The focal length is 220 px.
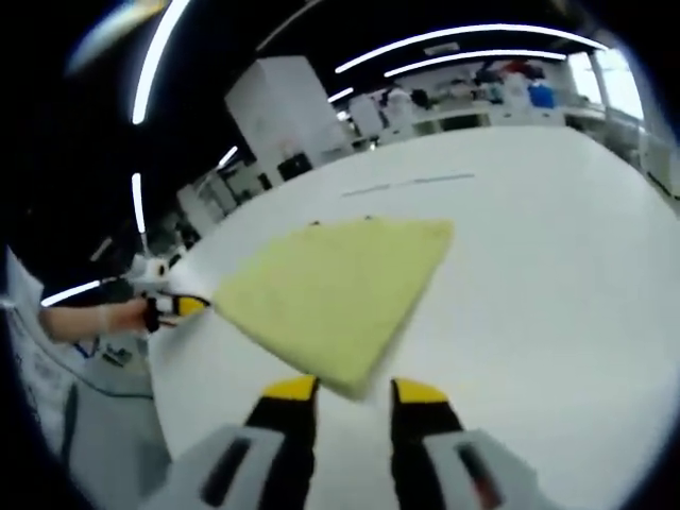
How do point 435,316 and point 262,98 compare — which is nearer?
point 435,316

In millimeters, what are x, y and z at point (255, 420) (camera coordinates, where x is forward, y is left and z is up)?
(67, 36, -56)

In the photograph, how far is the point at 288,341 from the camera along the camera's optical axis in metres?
0.21

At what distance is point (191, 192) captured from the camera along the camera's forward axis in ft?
14.09

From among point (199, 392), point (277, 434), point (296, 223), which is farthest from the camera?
point (296, 223)

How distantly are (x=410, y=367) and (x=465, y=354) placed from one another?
0.126 feet

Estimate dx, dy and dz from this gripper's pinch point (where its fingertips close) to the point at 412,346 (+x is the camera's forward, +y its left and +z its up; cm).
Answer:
(2.2, -3.3, 0.4)

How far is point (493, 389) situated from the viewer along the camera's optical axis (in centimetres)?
10.0

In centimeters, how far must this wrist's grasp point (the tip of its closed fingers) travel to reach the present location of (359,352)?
3.7

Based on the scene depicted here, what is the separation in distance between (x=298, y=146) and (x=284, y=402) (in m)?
3.05

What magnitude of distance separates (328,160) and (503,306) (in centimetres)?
305.6

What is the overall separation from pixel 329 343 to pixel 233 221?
118.8cm

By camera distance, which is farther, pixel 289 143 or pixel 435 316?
pixel 289 143

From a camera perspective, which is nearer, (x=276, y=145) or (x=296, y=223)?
(x=296, y=223)

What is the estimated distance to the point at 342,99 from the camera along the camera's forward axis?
425.6 centimetres

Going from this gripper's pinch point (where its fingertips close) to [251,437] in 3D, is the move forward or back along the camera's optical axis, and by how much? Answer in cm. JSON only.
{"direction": "back", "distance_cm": 7.3}

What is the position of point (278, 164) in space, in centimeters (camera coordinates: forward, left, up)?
(278.4, 102.5, 157.4)

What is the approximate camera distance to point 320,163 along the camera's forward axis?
8.801ft

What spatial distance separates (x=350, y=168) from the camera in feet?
2.53

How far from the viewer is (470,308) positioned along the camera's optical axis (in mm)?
150

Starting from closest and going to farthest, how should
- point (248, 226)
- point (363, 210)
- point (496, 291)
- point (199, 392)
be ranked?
point (496, 291)
point (199, 392)
point (363, 210)
point (248, 226)

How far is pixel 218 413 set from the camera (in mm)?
162

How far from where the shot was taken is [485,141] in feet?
1.55

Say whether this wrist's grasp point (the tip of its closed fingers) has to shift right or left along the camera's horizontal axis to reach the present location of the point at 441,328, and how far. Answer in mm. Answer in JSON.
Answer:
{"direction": "right", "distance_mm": 55}

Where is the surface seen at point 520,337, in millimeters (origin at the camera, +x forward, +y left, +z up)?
(113, -113, -42)

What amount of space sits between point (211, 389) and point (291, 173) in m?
2.84

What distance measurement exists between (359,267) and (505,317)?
160 mm
